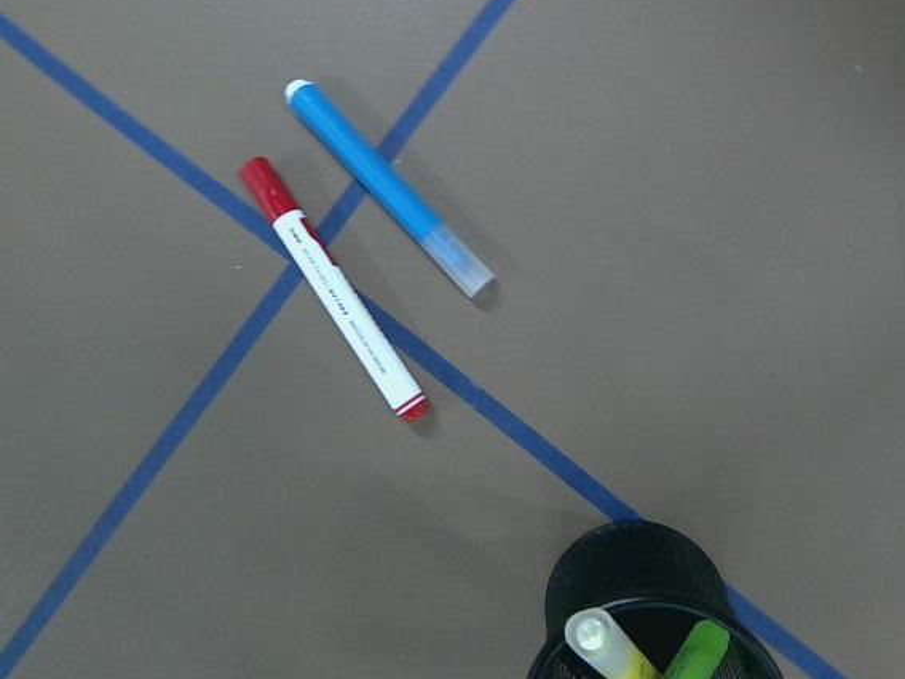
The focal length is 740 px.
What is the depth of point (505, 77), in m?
0.348
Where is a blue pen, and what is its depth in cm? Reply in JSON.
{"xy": [307, 99], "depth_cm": 34.3}
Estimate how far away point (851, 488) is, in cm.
32.8
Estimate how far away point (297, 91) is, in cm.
34.3
